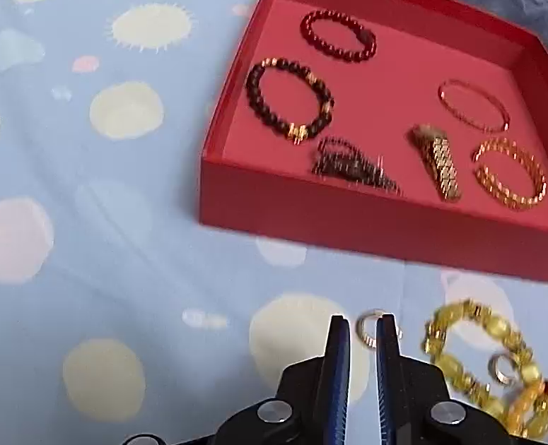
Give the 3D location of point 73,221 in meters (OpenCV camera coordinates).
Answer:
(-0.097, 0.000, 0.193)

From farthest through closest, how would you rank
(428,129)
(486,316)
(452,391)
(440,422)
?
1. (428,129)
2. (486,316)
3. (452,391)
4. (440,422)

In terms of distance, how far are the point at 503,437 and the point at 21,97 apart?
28.2 centimetres

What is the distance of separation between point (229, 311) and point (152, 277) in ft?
0.121

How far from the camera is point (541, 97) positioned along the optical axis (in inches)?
11.91

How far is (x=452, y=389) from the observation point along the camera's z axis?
17.6 centimetres

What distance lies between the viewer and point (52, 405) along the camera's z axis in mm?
145

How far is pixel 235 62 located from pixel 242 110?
51mm

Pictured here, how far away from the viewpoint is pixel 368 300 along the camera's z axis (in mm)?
197

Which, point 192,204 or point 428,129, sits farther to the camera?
point 428,129

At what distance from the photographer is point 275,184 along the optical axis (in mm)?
172

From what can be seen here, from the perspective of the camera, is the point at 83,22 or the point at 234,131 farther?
the point at 83,22

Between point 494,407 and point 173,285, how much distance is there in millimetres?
155

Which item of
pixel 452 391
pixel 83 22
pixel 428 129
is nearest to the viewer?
pixel 452 391

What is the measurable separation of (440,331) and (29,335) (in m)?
0.185

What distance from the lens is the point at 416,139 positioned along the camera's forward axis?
0.876 ft

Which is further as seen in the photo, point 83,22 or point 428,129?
point 83,22

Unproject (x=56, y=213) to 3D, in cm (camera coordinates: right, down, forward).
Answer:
(-10.7, -0.4, 19.3)

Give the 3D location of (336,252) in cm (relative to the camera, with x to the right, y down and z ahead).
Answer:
(3.0, 1.5, 20.9)

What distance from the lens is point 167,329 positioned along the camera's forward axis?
174 millimetres

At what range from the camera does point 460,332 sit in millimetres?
194

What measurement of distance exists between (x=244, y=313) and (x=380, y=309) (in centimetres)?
6.3

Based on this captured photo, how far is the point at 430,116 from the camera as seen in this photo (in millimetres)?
286
